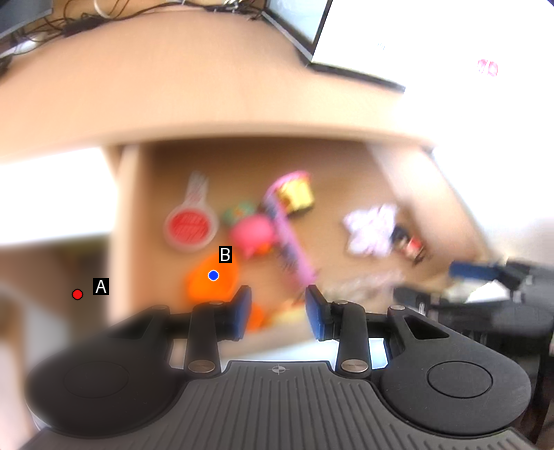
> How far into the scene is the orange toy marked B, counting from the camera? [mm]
265
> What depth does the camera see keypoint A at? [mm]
783
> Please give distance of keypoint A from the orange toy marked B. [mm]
946
